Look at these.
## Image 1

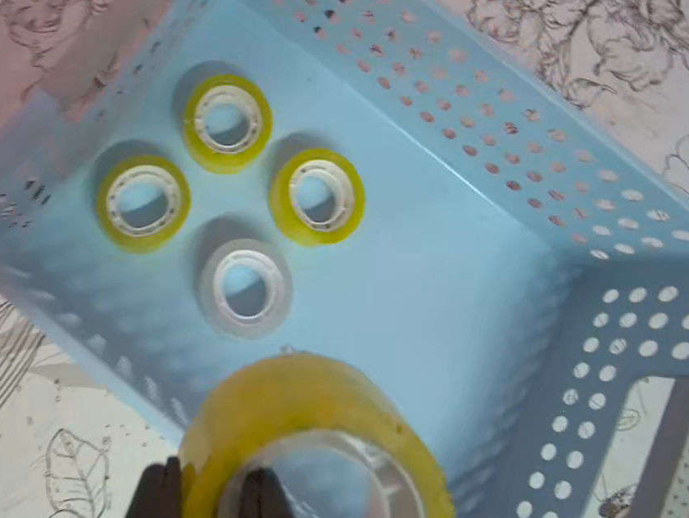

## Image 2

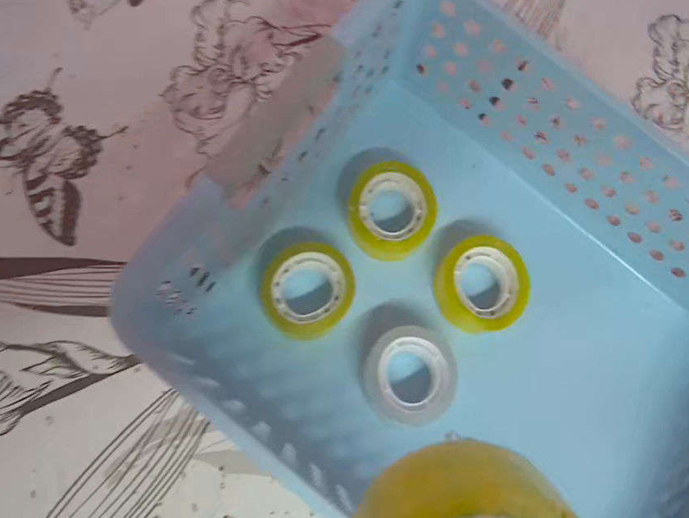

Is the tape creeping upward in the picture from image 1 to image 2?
No.

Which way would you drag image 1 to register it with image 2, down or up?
Down.

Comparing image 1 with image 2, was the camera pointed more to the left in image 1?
No.

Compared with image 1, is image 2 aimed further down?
No.

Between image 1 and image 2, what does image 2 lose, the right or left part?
Right.

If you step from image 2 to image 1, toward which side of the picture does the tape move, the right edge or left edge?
Left edge.

